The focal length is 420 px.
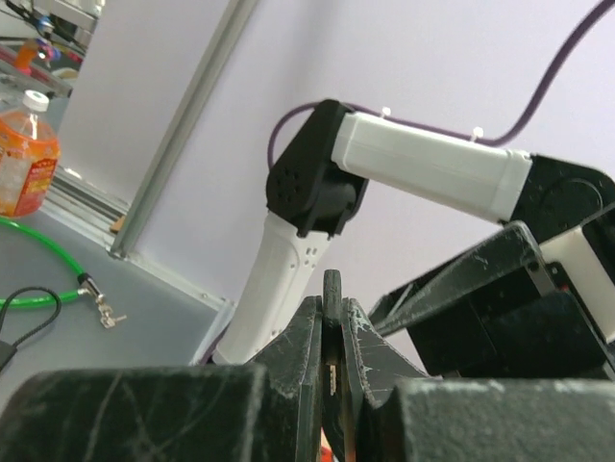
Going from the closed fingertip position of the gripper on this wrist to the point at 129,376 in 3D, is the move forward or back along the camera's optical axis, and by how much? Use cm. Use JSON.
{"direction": "back", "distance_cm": 11.4}

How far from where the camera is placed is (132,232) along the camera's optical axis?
0.770m

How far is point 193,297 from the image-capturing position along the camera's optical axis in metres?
0.794

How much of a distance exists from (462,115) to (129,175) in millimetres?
674

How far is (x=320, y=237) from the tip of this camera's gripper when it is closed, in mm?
306

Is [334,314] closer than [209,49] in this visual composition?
Yes

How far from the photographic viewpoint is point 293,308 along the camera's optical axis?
0.475 meters

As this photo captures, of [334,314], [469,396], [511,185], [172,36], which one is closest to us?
[469,396]

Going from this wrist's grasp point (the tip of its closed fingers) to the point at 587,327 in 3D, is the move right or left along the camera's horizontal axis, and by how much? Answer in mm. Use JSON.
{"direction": "right", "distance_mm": 129}

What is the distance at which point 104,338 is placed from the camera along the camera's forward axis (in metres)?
0.614

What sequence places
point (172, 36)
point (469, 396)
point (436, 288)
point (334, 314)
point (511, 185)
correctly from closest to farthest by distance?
point (469, 396), point (334, 314), point (436, 288), point (511, 185), point (172, 36)

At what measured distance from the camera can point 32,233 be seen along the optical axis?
0.695 meters

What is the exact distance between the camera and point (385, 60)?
0.647 m

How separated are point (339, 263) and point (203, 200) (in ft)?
0.891

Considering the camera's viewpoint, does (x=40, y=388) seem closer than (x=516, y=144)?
Yes

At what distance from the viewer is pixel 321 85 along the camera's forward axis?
0.671 metres

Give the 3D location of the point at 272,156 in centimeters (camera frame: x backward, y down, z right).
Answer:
(-70.7, -12.5, -5.7)

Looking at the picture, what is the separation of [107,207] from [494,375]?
2.770ft

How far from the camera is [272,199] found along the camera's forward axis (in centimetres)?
43.7

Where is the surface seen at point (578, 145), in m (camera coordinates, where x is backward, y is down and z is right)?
(-0.657, -0.142, 0.449)

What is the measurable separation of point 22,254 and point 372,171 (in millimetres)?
573

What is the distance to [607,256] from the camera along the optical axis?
0.192 m

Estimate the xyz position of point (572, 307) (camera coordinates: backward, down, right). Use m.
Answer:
(-0.198, 0.038, 0.133)

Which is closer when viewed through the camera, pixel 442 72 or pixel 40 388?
pixel 40 388

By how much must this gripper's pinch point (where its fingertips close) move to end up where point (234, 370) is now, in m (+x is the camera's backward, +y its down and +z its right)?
(0.113, -0.017, -0.015)

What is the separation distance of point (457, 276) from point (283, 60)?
1.812 feet

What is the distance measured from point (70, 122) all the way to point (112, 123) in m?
0.113
